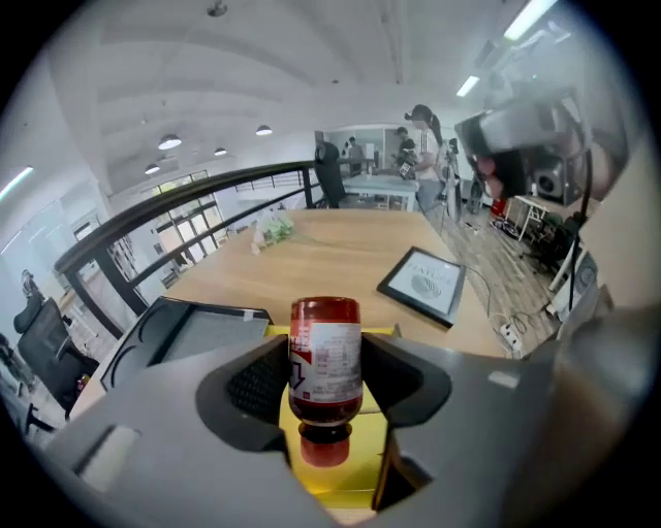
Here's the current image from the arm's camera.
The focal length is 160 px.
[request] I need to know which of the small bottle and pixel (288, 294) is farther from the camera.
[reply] pixel (288, 294)
